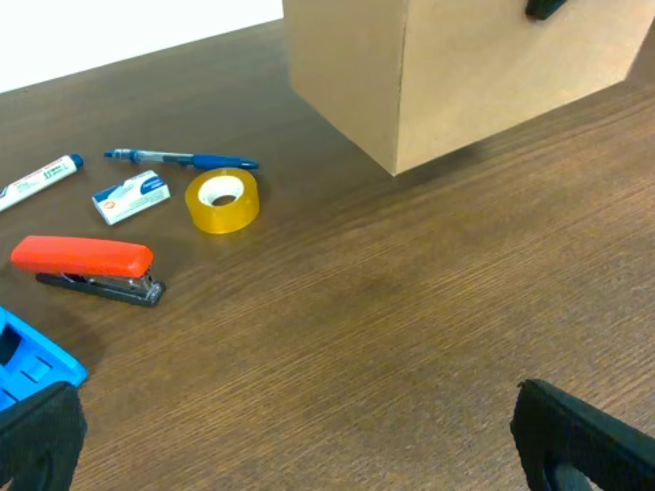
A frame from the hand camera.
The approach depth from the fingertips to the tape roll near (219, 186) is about 251 millimeters.
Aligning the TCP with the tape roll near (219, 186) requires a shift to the left.
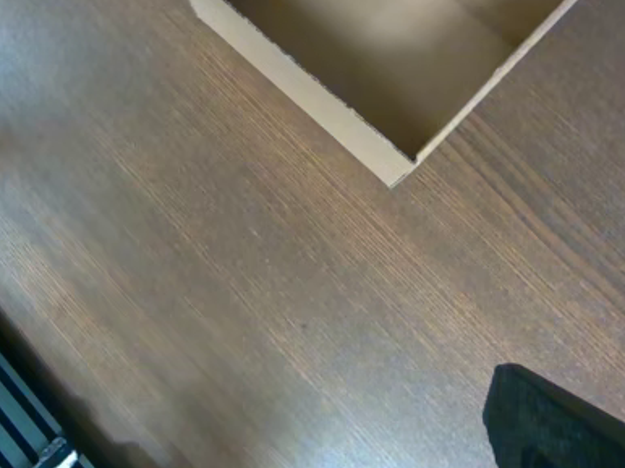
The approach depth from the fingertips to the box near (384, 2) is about 330 millimeters.
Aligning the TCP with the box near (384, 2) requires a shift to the right.
